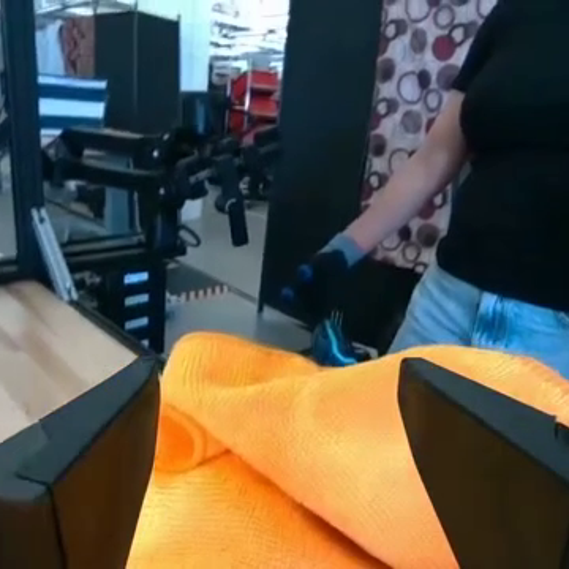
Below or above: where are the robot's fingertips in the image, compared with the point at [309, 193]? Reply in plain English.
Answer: In the image, the robot's fingertips are below the point at [309, 193].
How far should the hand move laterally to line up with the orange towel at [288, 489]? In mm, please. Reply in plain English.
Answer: For the orange towel at [288, 489]: 9 millimetres to the right.
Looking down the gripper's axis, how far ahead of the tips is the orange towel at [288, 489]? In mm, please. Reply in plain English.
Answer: Approx. 52 millimetres.
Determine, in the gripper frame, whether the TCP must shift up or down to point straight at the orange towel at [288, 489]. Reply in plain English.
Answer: For pointing at the orange towel at [288, 489], the required vertical shift in the end effector's frame is down.
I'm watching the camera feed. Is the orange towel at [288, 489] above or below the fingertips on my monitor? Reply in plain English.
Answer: In the image, the orange towel at [288, 489] is below the fingertips.
